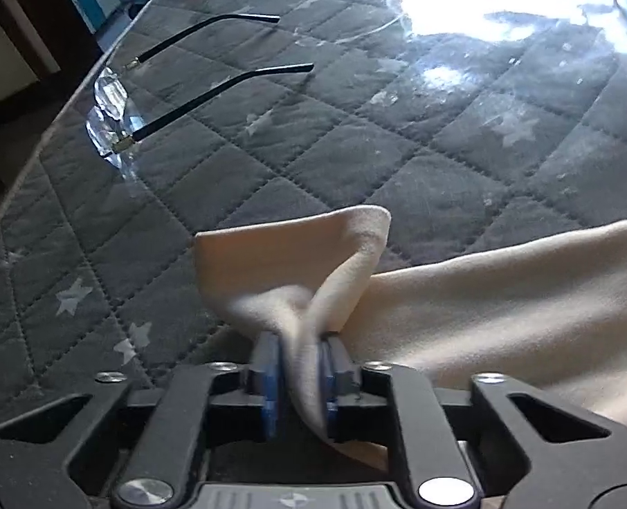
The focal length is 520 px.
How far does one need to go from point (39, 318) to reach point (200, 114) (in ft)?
0.548

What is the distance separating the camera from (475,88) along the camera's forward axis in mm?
250

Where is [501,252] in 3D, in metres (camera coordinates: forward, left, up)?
(0.172, -0.066, 0.000)

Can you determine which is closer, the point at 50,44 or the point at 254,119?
the point at 254,119

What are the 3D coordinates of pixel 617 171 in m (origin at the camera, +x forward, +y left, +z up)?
(0.186, -0.127, 0.032)

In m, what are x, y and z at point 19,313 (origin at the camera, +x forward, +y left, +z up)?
(0.258, 0.166, -0.036)

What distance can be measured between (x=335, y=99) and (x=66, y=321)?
19.0 centimetres

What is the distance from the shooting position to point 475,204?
0.664 ft

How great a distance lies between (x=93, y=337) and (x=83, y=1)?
320.4 centimetres

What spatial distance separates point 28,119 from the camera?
2470 mm

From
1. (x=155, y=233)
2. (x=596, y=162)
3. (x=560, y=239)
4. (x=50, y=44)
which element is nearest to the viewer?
(x=560, y=239)

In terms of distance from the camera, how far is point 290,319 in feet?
0.524

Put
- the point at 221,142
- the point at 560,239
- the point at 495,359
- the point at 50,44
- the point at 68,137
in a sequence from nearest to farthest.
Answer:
the point at 495,359 → the point at 560,239 → the point at 221,142 → the point at 68,137 → the point at 50,44

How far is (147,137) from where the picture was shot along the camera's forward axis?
0.331 m

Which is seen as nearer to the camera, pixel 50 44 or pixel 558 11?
pixel 558 11

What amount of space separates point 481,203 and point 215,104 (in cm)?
19.9

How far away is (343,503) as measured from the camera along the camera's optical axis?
2.54 inches

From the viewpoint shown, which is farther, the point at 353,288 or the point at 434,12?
the point at 434,12

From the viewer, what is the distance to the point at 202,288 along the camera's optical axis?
0.599 ft

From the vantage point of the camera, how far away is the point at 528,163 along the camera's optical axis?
0.206 meters

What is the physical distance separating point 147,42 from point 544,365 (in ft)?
1.545

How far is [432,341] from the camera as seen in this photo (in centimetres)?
16.1

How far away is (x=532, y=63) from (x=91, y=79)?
0.405 m
